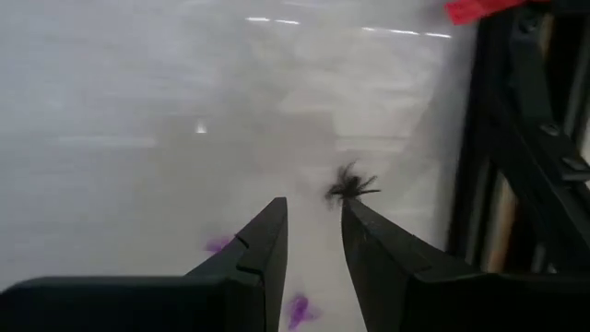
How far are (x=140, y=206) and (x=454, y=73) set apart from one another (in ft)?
0.65

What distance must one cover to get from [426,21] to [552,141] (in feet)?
0.29

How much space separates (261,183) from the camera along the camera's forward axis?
175mm

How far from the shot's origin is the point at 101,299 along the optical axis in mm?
34

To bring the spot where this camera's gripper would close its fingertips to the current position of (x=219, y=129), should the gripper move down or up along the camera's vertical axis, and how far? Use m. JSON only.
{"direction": "up", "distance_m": 0.038}

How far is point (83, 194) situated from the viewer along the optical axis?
0.16 metres

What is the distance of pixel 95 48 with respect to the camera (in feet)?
0.47

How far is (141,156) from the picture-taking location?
0.525ft

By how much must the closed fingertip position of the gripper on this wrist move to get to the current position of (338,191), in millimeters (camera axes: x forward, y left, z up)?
(75, -17, 3)

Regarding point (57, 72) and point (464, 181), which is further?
point (464, 181)

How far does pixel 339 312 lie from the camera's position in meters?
0.21

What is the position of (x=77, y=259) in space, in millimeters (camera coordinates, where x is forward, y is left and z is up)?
(167, 121, -53)

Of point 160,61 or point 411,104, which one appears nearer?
point 160,61

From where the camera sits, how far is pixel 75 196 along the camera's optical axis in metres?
0.16

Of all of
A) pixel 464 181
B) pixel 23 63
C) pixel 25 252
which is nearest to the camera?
pixel 23 63

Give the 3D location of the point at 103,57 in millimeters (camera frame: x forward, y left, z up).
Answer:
(146, 93, 53)

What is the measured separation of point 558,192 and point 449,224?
0.246 feet

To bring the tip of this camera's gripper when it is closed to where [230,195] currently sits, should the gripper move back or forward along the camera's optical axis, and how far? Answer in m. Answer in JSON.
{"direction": "forward", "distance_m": 0.064}

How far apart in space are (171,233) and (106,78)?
0.09m

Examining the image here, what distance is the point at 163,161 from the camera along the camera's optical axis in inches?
6.40

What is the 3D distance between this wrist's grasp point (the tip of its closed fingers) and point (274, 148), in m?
0.07

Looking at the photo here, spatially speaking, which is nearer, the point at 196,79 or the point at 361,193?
the point at 196,79

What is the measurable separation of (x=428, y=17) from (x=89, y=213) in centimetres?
21.7

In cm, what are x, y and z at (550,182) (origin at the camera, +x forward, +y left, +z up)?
(14.1, -12.2, -0.8)

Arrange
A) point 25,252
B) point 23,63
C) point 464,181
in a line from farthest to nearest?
1. point 464,181
2. point 25,252
3. point 23,63

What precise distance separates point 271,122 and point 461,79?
0.387 feet

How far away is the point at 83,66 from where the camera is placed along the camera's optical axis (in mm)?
145
